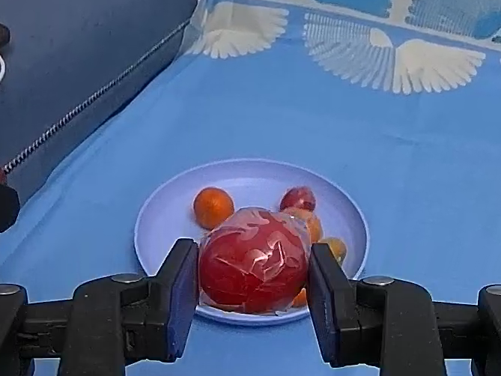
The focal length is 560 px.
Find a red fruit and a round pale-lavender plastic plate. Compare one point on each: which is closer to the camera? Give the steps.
Red fruit: pixel (256, 258), depth: about 12.8 cm
Round pale-lavender plastic plate: pixel (251, 181), depth: about 54.1 cm
Compare the depths: 12.8 < 54.1
Closer: red fruit
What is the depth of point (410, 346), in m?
0.07
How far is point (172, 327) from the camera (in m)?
0.10
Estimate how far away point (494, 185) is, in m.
0.55
